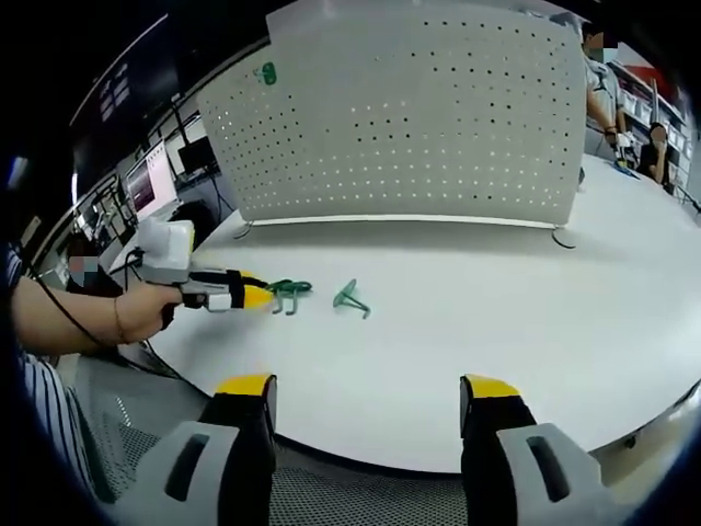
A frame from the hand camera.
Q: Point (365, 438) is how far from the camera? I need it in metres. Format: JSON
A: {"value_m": 0.166}
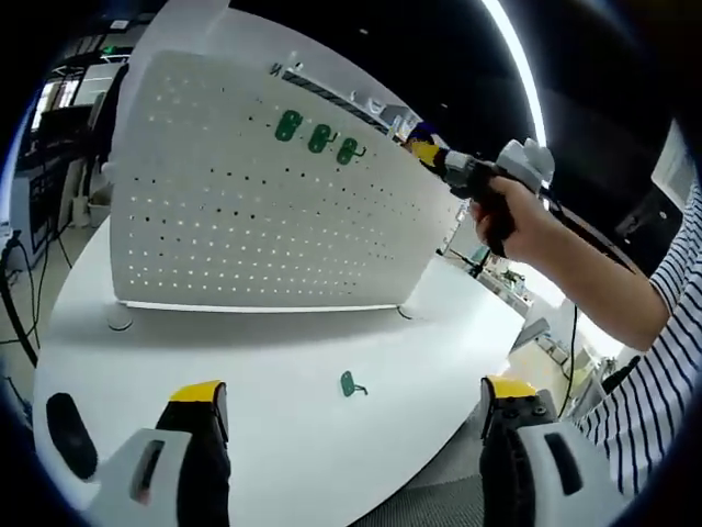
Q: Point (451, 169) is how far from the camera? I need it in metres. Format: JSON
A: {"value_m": 0.259}
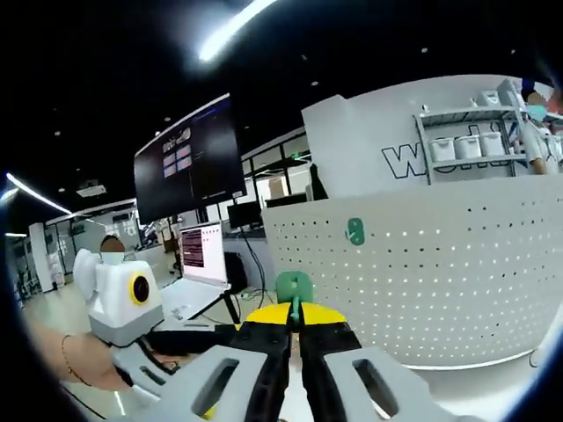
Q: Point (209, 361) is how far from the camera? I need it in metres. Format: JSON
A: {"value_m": 0.044}
